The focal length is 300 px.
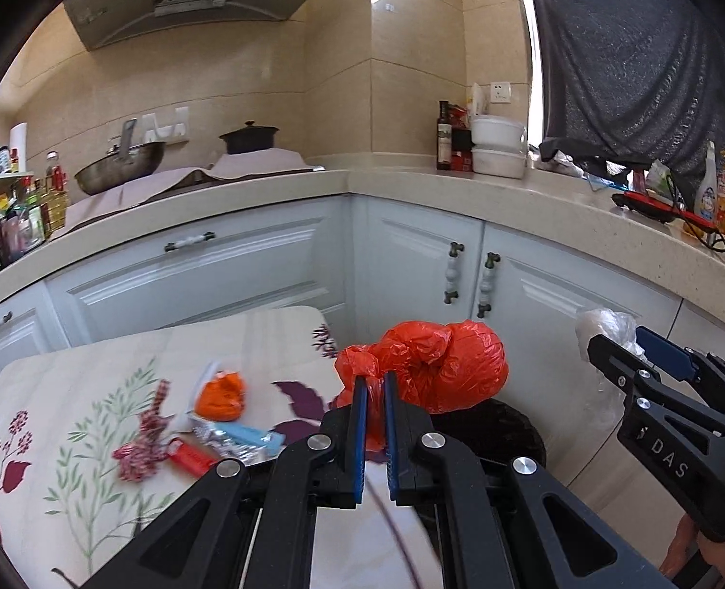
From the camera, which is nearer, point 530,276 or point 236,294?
point 530,276

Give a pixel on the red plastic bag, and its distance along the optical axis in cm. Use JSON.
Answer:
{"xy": [438, 367], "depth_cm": 12.4}

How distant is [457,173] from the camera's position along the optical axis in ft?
2.67

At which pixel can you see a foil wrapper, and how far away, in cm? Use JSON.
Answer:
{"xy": [233, 445], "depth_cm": 19.2}

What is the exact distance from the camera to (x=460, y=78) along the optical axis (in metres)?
0.86

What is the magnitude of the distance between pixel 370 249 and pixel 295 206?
220 millimetres

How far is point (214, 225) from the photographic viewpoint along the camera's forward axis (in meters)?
0.57

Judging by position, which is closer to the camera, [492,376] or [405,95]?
[492,376]

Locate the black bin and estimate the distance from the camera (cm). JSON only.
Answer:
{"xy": [505, 426], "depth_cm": 44.2}

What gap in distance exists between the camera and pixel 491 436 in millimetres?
462

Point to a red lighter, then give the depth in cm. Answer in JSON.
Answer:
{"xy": [191, 457], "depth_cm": 17.2}

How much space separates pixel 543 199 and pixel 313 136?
100.7 centimetres

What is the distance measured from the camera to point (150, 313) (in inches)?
21.54

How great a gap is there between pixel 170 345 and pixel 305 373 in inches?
8.38

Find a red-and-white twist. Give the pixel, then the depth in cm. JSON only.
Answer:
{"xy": [140, 454], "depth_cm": 15.9}

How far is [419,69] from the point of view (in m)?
0.76

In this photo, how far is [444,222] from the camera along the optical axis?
0.52 m

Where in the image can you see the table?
(83,468)

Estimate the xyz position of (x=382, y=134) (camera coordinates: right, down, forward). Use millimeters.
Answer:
(57, -487, 798)

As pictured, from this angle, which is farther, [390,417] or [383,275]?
[383,275]

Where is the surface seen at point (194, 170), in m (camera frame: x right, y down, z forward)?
(-0.380, -0.283, 0.543)

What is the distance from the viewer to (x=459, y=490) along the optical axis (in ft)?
0.17

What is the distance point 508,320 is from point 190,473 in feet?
1.62
